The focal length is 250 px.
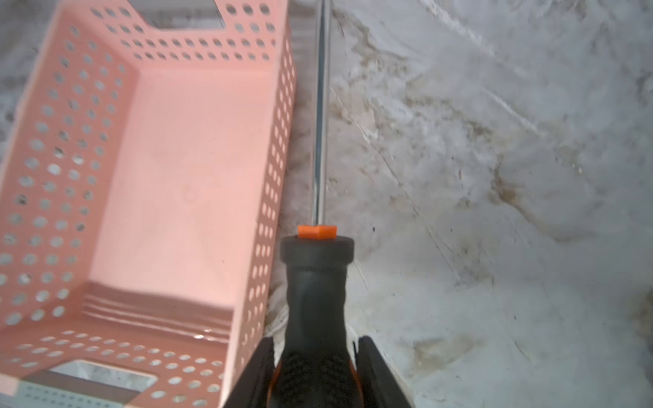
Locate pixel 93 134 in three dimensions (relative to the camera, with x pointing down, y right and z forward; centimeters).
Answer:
(-6.5, -23.5, 24.4)

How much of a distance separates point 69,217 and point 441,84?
1.235 ft

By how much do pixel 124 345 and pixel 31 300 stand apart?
0.276 feet

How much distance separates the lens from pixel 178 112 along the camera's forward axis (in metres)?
0.271

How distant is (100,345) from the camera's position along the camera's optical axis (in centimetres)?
20.5

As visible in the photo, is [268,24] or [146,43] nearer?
[268,24]

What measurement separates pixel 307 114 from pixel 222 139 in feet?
0.303

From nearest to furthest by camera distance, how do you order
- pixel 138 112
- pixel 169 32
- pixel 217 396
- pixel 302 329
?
pixel 302 329, pixel 217 396, pixel 169 32, pixel 138 112

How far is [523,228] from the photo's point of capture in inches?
8.75

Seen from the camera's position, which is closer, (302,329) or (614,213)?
(302,329)

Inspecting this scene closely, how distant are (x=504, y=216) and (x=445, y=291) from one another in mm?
80

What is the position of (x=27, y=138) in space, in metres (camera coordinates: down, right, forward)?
(-0.051, -0.245, 0.196)

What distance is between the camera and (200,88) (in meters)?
0.273

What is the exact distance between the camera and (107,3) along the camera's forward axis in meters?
0.212

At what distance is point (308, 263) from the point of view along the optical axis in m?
0.077

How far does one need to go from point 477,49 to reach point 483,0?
0.053 m

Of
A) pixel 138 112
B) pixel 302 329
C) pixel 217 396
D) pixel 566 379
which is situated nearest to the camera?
pixel 302 329

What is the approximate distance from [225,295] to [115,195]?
0.530 ft

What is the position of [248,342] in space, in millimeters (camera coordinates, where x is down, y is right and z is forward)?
(92, -56, 176)

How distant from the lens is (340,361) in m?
0.076

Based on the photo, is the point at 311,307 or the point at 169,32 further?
the point at 169,32

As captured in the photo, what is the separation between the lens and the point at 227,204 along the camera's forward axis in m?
0.248

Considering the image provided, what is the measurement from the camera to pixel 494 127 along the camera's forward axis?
9.47 inches
